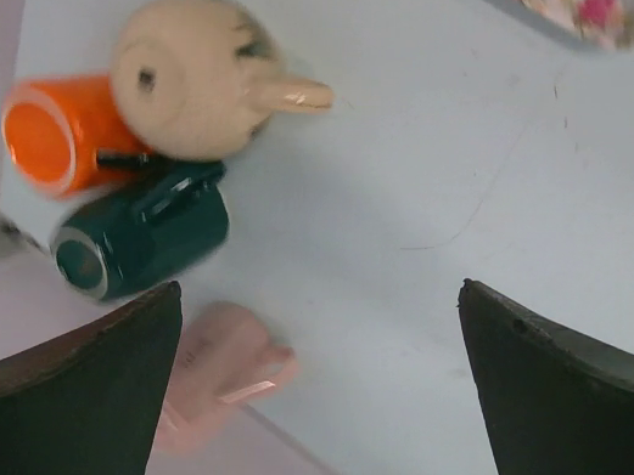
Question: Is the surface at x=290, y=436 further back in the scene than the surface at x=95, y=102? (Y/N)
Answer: Y

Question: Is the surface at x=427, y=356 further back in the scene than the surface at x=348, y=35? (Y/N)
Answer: Y

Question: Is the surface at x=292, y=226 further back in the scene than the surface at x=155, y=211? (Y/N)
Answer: Y

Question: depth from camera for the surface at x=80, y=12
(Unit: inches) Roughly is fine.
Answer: approximately 15 inches

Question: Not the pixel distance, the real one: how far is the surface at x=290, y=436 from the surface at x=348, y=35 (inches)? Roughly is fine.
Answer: approximately 14 inches

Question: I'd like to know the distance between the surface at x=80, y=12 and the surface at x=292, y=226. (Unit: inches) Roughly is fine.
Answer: approximately 10 inches

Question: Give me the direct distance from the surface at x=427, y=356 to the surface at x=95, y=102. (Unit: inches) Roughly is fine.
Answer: approximately 12 inches

